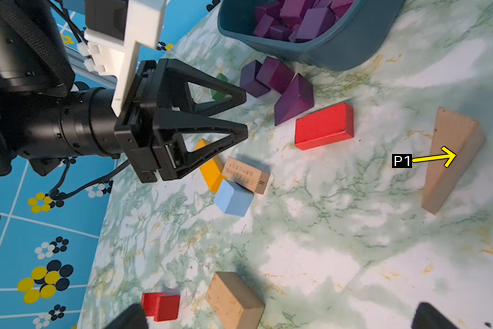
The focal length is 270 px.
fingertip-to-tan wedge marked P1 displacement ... 110 millimetres right, then 16 millimetres up, then 91 millimetres forward
